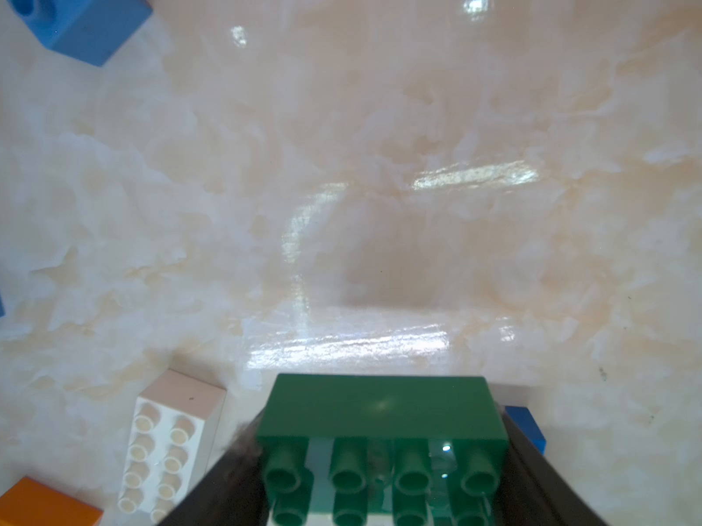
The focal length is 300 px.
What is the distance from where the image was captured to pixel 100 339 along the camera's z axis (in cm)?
16.0

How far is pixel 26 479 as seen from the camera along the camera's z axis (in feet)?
0.62

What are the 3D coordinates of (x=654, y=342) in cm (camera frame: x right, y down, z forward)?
(14.3, 3.5, 12.7)

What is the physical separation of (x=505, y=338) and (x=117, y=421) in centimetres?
20.8

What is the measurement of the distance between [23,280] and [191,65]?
0.13 metres

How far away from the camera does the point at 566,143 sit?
11.2 cm

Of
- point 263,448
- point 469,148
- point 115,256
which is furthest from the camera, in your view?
point 115,256

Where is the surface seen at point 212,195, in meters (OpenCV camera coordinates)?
(-0.060, -0.028, 0.135)

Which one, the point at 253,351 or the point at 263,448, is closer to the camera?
the point at 263,448

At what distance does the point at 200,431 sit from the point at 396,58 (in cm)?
17.2

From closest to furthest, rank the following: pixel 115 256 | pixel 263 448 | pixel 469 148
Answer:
pixel 263 448 < pixel 469 148 < pixel 115 256

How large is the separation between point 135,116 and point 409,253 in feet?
0.42

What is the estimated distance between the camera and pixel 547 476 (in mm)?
65

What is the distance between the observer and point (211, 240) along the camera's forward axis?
0.14m

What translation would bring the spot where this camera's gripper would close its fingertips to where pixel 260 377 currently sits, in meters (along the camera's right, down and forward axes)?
(-0.053, 0.005, 0.059)

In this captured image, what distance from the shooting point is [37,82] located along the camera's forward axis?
0.13 m

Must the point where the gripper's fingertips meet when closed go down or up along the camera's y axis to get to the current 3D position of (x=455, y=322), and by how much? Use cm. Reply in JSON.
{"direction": "up", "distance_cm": 2.3}

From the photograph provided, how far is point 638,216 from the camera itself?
116 mm

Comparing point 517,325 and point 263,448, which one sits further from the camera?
point 517,325

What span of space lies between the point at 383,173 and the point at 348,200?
18mm

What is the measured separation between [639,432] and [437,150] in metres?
0.17

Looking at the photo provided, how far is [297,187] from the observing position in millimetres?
130

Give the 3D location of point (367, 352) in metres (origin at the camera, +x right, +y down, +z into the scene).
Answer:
(0.009, 0.041, 0.145)

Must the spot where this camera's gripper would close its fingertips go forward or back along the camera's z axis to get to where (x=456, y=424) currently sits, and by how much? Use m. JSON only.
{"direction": "back", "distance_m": 0.022}

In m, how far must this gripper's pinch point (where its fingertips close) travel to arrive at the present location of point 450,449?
0.03

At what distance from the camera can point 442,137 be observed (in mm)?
118

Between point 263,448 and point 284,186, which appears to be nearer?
point 263,448
